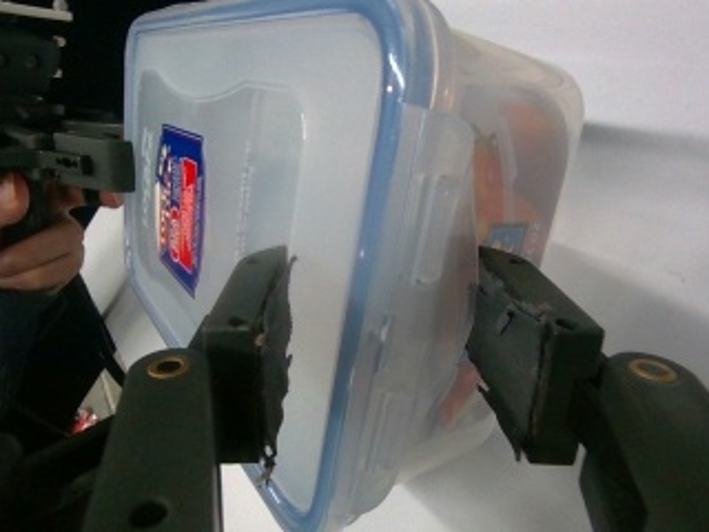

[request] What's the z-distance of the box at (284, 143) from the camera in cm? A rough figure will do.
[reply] 10
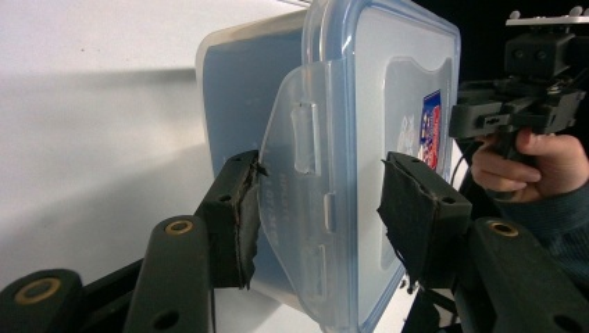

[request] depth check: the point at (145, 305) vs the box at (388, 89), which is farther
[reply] box at (388, 89)
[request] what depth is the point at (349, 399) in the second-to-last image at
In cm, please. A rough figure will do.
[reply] 8
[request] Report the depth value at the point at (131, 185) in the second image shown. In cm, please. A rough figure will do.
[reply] 13
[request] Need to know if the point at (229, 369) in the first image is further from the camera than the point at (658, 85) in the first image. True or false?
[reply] false
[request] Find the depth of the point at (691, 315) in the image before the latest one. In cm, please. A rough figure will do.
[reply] 13
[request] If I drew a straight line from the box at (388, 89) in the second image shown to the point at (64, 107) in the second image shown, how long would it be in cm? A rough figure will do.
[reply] 14
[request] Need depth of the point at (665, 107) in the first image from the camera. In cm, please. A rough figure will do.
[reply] 16
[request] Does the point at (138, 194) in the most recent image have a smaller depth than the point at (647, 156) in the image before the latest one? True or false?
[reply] true
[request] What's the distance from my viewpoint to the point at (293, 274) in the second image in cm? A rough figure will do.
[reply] 12
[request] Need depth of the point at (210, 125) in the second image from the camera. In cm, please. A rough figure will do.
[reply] 15
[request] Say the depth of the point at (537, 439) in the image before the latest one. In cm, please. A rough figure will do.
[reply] 8
